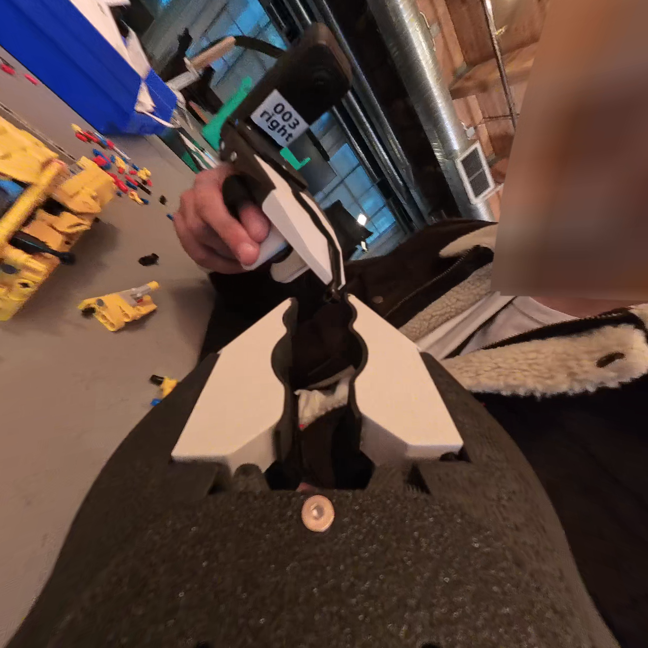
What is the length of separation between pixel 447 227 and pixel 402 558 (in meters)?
0.429

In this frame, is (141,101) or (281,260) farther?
(141,101)

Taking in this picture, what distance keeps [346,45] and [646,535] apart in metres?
5.616

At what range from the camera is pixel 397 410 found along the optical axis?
0.074m

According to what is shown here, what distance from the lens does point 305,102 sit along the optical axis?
210 millimetres

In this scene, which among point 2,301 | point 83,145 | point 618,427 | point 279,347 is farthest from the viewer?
point 83,145

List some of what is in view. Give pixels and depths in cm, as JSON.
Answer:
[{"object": "blue bin", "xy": [70, 70], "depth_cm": 35.5}, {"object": "small yellow sub-assembly", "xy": [119, 305], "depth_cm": 20.2}]

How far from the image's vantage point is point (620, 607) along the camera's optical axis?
0.133 metres

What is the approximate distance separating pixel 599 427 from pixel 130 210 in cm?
48.8

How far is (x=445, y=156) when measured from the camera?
11.808ft

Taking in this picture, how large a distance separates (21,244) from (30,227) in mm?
21

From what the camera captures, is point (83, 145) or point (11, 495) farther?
point (83, 145)

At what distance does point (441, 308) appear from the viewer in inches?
12.89

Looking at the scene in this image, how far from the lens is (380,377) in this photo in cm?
8.4

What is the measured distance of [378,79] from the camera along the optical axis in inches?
176.63

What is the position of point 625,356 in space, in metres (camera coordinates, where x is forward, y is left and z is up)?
(0.162, -0.179, -0.020)

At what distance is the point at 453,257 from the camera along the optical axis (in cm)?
35.4

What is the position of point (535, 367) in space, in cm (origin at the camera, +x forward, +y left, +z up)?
(20.0, -15.5, -3.2)
